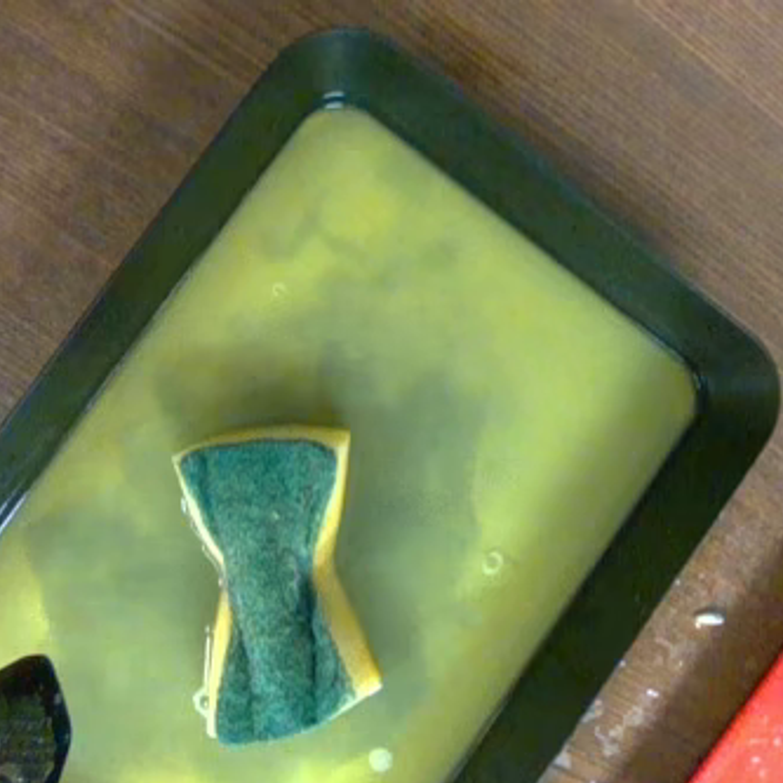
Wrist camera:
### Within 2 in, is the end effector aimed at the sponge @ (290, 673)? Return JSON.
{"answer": false}

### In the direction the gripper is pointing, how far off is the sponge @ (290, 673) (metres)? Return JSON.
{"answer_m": 0.103}

